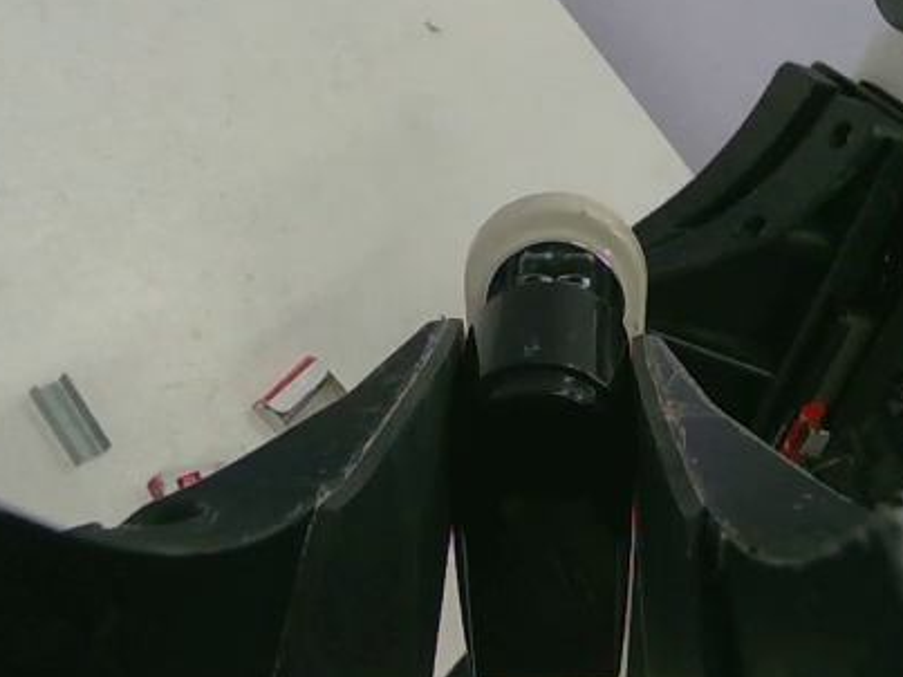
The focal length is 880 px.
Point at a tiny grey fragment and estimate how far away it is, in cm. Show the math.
Location: (57, 400)
Opposite edges: (47, 384), (94, 455)
Size in the image = sqrt((94 - 47)^2 + (455 - 384)^2) = 85 px
Physical size: about 3.4 cm
Distance from the camera = focal length * physical size / size in the image = 880 * 3.4 / 85 = 35.2 cm
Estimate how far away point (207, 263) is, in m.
0.424
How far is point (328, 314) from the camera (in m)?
0.455
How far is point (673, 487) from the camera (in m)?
0.081
